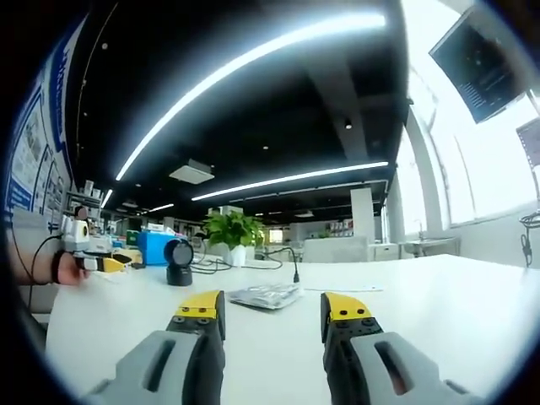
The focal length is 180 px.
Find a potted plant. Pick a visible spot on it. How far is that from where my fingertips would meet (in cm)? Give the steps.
Where the fingertips would meet: pixel (295, 281), depth: about 12.8 cm
Potted plant: pixel (234, 229), depth: about 92.2 cm
Ahead = object depth - fingertip depth = 92.2 - 12.8 = 79.4 cm
Right of the fingertips: about -25.2 cm
Down from the fingertips: about 5.7 cm
Total distance = sqrt(ahead^2 + right^2 + down^2) = sqrt(79.4^2 + (-25.2)^2 + 5.7^2) = 83.5 cm
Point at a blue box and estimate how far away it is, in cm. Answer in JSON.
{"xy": [150, 242], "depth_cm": 61.4}
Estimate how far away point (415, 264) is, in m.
0.592
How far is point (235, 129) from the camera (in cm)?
279.1
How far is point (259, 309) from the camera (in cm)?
30.6
